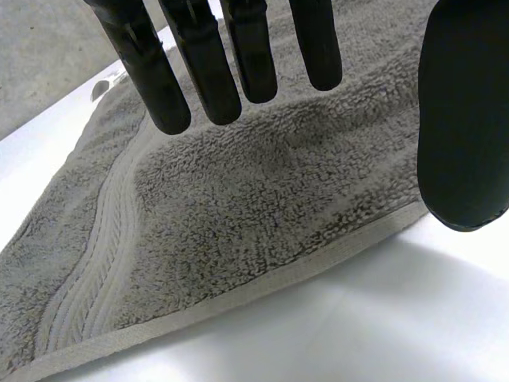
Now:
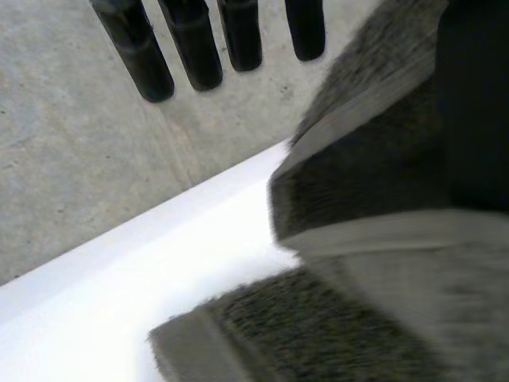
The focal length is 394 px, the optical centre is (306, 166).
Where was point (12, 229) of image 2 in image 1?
out of view
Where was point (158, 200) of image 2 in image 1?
[96, 69]
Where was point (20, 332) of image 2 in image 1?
[18, 187]
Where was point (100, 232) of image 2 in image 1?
[47, 105]
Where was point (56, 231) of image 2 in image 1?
[2, 108]
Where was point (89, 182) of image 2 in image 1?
[20, 56]
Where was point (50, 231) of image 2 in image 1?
out of view
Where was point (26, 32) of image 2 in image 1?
out of view
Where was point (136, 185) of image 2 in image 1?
[70, 55]
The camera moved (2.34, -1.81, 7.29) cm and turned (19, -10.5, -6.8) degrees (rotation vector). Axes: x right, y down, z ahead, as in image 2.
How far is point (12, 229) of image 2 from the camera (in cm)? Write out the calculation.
In image 1: out of view, so can't triangulate
Depth by eye: about 45.9 cm
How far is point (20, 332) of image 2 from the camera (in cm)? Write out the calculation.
In image 1: (18, 187)
Lens distortion: small
Without the rotation = (18, 187) rotated by (-19, 10.5, 6.8) degrees = (96, 286)
Shift in x = 96 - 20 = 76 px
Pixels from centre = 96 - 306 = -210 px
Depth = (focal length * move right - pixels from centre * move ahead) / shift = (394 * 2.34 - (-210) * 7.29) / 76 = (921.96 - (-1530.9)) / 76 = 2452.86 / 76 = 32.3 cm
